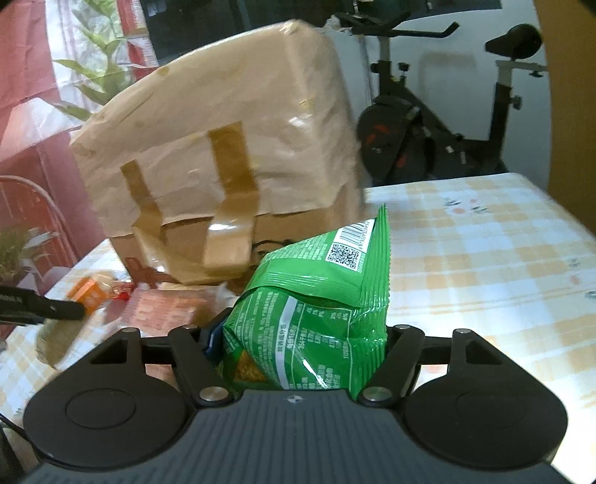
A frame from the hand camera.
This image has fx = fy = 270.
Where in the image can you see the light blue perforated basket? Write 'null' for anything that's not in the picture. null
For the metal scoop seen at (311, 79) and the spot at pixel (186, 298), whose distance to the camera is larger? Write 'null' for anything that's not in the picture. null
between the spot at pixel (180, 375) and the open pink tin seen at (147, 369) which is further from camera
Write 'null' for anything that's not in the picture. null
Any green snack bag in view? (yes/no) yes
